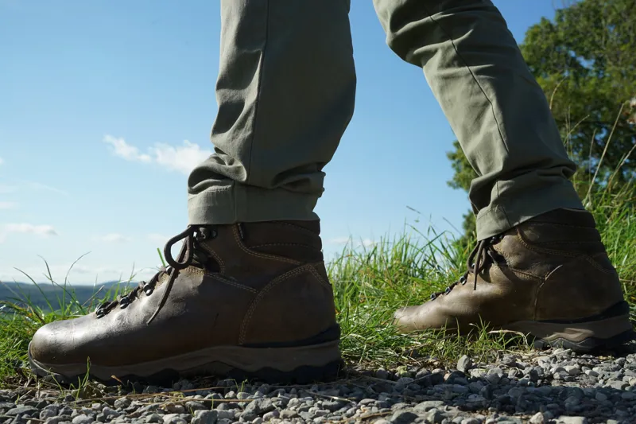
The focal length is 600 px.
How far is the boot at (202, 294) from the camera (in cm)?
60.4
